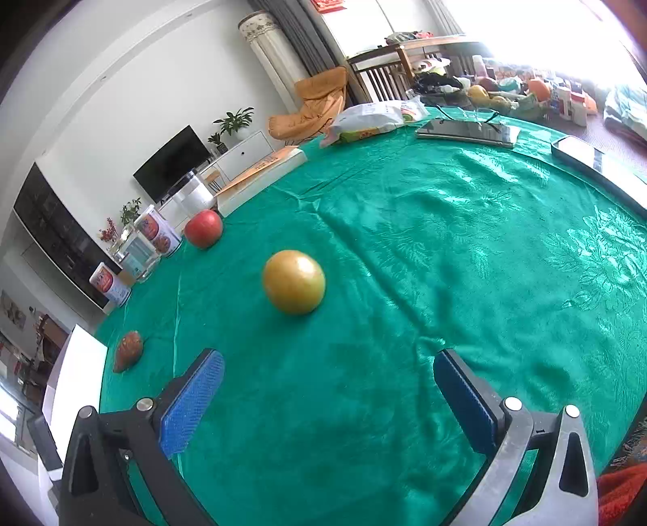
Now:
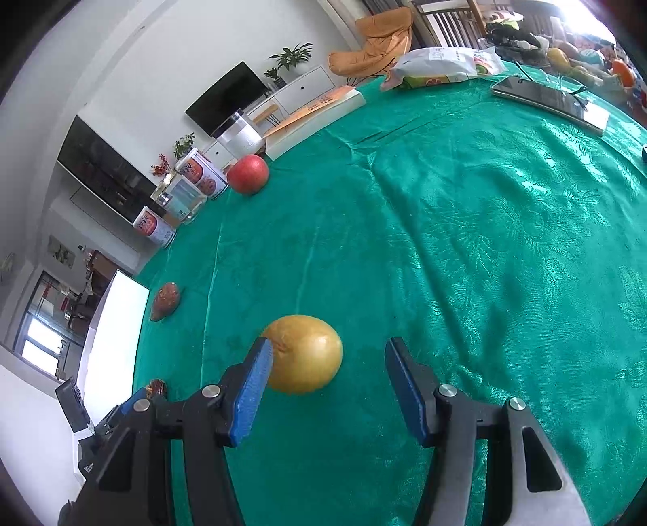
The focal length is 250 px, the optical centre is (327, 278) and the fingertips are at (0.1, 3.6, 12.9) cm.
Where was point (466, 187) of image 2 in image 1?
[398, 211]
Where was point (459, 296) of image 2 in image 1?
[407, 288]
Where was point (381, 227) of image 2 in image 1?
[331, 253]
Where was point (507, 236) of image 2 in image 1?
[437, 238]
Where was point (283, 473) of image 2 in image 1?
[279, 481]
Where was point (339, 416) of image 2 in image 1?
[323, 410]
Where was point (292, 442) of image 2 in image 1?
[281, 448]
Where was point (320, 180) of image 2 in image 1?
[271, 227]
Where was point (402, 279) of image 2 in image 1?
[356, 287]
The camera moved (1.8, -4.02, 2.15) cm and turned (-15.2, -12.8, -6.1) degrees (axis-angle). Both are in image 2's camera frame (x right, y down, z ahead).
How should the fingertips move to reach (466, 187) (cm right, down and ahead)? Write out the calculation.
Match in image 1: (398, 211)
Lens distortion: too large to triangulate
Depth by eye ≈ 16.7 cm
Right of the camera ≈ 11.1 cm
Down from the camera ≈ -7.3 cm
From the fingertips = (right, down, depth) − fingertips = (11.1, -7.3, 16.7) − (0.1, 3.6, 12.9) = (11.0, -10.9, 3.8) cm
Is that point where the fingertips would close? no
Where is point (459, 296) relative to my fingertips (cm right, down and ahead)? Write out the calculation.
Match in image 1: (407, 288)
Lens distortion: large, but it has little effect on this depth
Corrected for the turn = (407, 288) rotated by (15.2, 12.8, 6.1) degrees = (479, 231)
Parallax in y = 231 − 296 = -65 px
Pixels from centre = 231 − 278 = -47 px
Depth = (focal length × move down − pixels from centre × move ahead) / parallax = (250 × (-4.02) − (-47) × 2.15) / (-65) = (-1005 − (-101.05)) / (-65) = -903.95 / (-65) = 13.9 cm
Right of the camera ≈ 8.3 cm
Down from the camera ≈ 1.1 cm
From the fingertips = (right, down, depth) − fingertips = (8.3, 1.1, 13.9) − (0.1, 3.6, 12.9) = (8.2, -2.5, 1.0) cm
Is that point where the fingertips would close? no
